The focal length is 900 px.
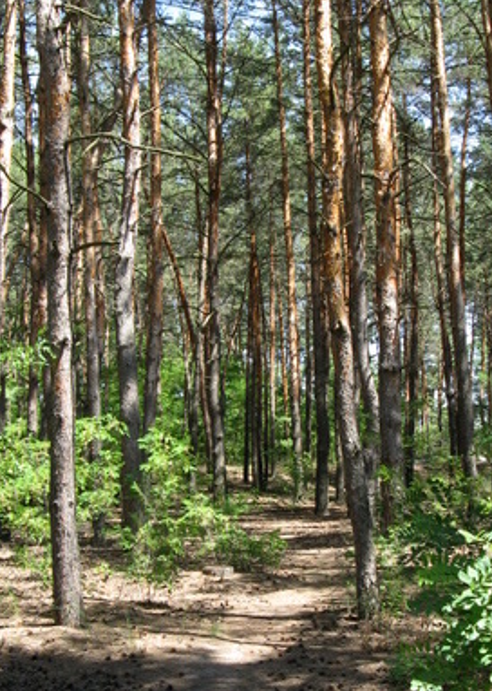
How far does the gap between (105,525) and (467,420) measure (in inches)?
295

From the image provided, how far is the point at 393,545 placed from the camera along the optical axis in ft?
28.7

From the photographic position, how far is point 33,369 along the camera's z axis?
57.8ft

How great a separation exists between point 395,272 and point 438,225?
15240 millimetres

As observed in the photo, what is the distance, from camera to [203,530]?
41.7 ft

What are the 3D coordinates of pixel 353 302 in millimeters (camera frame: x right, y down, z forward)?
(2102, -823, 17654)

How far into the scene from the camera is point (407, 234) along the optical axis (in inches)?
1093

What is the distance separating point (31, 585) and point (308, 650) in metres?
4.88

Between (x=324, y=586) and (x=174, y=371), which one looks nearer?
(x=324, y=586)

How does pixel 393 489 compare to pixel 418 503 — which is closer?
pixel 418 503

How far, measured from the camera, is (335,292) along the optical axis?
32.3ft

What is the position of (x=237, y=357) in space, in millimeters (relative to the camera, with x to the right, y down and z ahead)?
(-341, 505, 37714)

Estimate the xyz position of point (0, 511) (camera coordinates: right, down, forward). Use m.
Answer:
(-2.86, 1.93, 10.40)

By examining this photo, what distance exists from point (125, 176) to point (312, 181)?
632 cm

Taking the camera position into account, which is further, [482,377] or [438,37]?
[482,377]

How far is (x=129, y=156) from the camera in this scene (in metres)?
14.3

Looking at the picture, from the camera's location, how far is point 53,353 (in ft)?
30.6

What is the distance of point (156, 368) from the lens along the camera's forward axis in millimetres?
16090

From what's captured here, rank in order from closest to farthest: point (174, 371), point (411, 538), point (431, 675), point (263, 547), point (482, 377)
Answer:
point (431, 675) → point (411, 538) → point (263, 547) → point (174, 371) → point (482, 377)

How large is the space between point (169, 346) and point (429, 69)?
1001 inches

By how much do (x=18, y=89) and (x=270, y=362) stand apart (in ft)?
46.7

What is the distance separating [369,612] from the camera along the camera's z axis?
9.74m

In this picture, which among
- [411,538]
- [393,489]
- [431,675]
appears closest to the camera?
[431,675]
